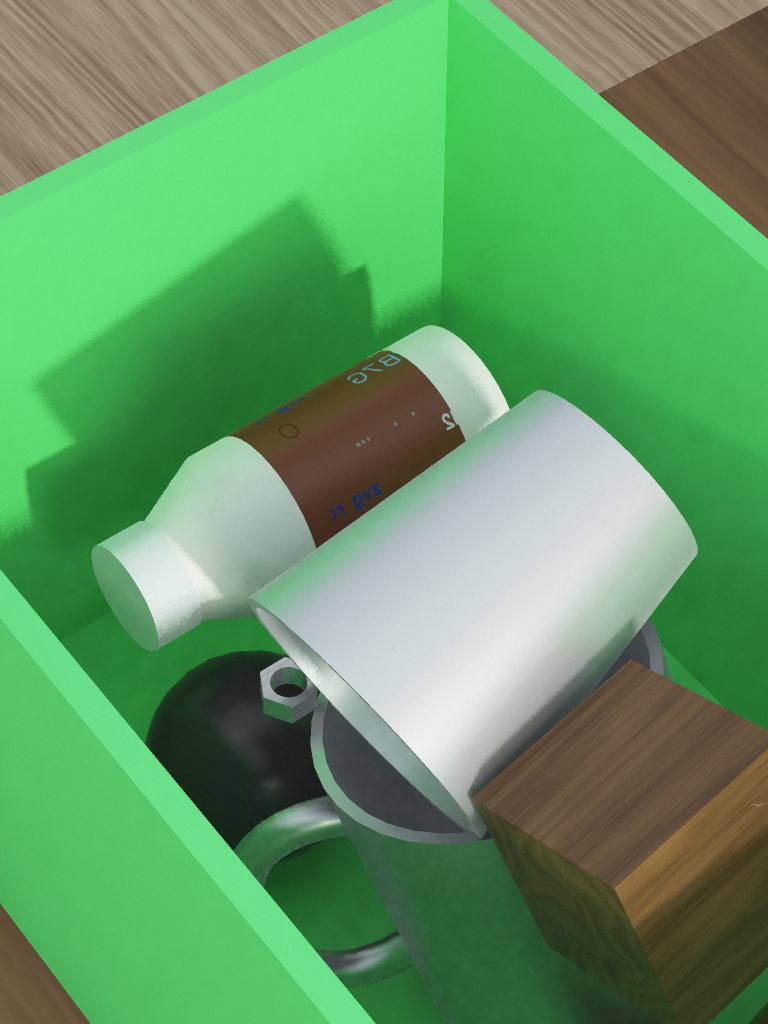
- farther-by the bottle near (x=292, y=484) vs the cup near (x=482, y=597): 92 millimeters.
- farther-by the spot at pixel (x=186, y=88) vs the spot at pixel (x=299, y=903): 1399 millimeters.
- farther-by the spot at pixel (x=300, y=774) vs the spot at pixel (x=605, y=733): 105 millimeters.
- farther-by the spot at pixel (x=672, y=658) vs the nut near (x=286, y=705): 126 millimeters.
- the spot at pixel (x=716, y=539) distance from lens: 682 millimeters.
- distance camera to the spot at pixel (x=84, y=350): 661 millimeters.
